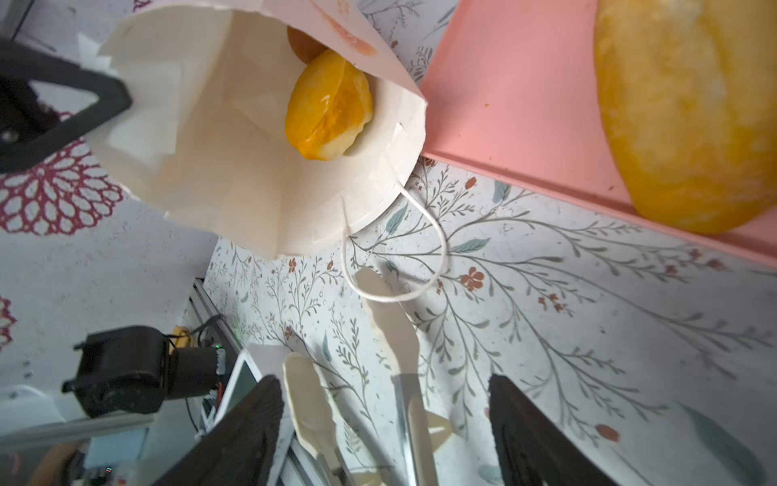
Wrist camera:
> sideways move needed to align with the pink tray near (505, 83)?
Right by 0.090 metres
> How far ahead of your fingertips is the pink tray near (505, 83), counting only the way the gripper faces?
0.162 metres
